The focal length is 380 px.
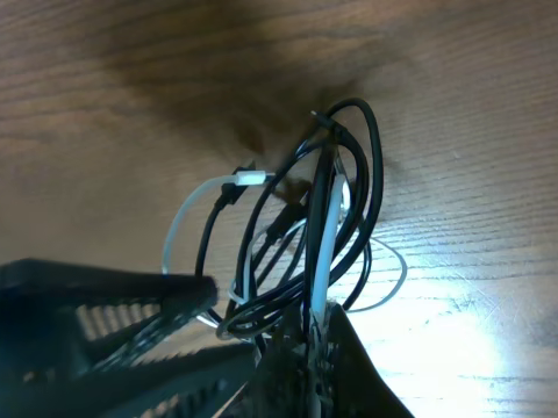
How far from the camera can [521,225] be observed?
22.5cm

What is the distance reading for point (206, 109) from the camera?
27.3cm

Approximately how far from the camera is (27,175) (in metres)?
0.35

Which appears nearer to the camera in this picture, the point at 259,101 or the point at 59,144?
the point at 259,101

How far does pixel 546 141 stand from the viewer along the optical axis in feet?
0.68

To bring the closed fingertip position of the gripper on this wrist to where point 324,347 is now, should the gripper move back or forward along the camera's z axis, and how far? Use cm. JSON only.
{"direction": "back", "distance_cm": 1.7}

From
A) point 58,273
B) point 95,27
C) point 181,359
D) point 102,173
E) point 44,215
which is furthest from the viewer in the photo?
point 44,215

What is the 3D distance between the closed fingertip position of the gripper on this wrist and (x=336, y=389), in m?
0.03

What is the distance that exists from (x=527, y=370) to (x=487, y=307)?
55mm

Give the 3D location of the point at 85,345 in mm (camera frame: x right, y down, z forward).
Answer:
(-76, 54, 153)

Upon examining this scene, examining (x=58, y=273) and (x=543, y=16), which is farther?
(x=543, y=16)

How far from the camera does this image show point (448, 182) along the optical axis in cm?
23.3

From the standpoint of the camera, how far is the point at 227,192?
0.28 metres

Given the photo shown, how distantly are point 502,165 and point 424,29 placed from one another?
0.09 m

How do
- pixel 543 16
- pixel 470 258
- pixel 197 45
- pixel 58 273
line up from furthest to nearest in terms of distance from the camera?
1. pixel 197 45
2. pixel 470 258
3. pixel 543 16
4. pixel 58 273

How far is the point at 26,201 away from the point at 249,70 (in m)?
0.25

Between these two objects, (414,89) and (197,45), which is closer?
(414,89)

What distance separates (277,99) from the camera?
25.5 centimetres

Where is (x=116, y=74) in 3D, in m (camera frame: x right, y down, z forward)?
(-0.121, -0.101, 0.290)

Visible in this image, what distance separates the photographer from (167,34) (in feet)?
0.88

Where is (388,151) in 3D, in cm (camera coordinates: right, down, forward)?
(7.1, -3.7, 24.0)

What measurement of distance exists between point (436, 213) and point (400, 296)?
0.07 metres

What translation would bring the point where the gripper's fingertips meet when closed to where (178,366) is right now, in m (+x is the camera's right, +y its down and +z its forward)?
(-0.038, 0.016, 0.029)

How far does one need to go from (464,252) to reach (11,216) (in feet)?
1.29

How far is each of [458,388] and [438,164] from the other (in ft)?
0.55

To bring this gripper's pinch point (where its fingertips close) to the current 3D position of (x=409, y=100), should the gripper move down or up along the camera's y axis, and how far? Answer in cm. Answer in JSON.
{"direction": "up", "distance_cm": 10.2}

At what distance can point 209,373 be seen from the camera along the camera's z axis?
0.13 m
